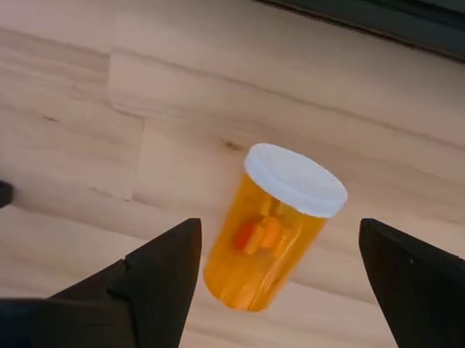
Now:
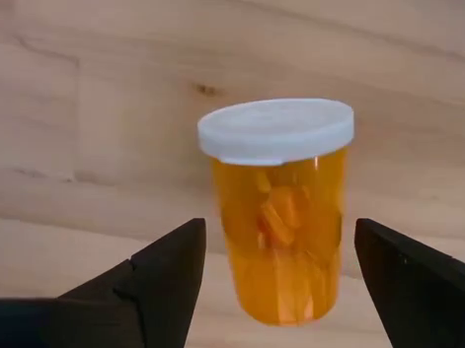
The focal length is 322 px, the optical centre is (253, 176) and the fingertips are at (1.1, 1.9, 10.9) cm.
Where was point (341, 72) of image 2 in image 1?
[335, 141]
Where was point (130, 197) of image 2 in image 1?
[168, 216]
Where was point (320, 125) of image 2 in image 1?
[321, 195]
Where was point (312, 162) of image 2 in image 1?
[300, 215]
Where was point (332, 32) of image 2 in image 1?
[330, 113]
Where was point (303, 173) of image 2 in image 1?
[291, 218]
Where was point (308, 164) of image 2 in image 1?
[297, 214]
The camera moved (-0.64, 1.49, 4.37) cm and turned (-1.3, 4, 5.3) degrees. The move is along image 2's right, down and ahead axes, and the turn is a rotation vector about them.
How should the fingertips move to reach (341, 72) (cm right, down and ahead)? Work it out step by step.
In image 1: (335, 141)
Lens distortion: small
Without the rotation = (335, 141) rotated by (1.3, -4, -5.3) degrees = (308, 128)
Parallax in y = 128 − 72 = 56 px
Pixels from centre = 128 − 176 = -48 px
Depth = (focal length × move down − pixels from centre × move ahead) / parallax = (322 × 1.49 − (-48) × 4.37) / 56 = (479.78 − (-209.76)) / 56 = 689.54 / 56 = 12.3 cm
Right of the camera = (x − centre x) × depth / focal length = (341 − 253) × 12.3 / 322 = 3.4 cm
Down from the camera = (y − centre y) × depth / focal length = (72 − 176) × 12.3 / 322 = -4.0 cm
From the fingertips = (right, down, depth) − fingertips = (3.4, -4.0, 12.3) − (1.1, 1.9, 10.9) = (2.3, -5.9, 1.4) cm
Between the fingers? no
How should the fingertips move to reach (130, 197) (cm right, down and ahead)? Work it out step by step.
In image 1: (168, 216)
Lens distortion: small
Without the rotation = (168, 216) rotated by (1.3, -4, -5.3) degrees = (148, 218)
Parallax in y = 218 − 197 = 21 px
Pixels from centre = 218 − 176 = 42 px
Depth = (focal length × move down − pixels from centre × move ahead) / parallax = (322 × 1.49 − 42 × 4.37) / 21 = (479.78 − 183.54) / 21 = 296.24 / 21 = 14.1 cm
Right of the camera = (x − centre x) × depth / focal length = (130 − 253) × 14.1 / 322 = -5.4 cm
Down from the camera = (y − centre y) × depth / focal length = (197 − 176) × 14.1 / 322 = 0.9 cm
From the fingertips = (right, down, depth) − fingertips = (-5.4, 0.9, 14.1) − (1.1, 1.9, 10.9) = (-6.5, -1.0, 3.2) cm
Between the fingers? no
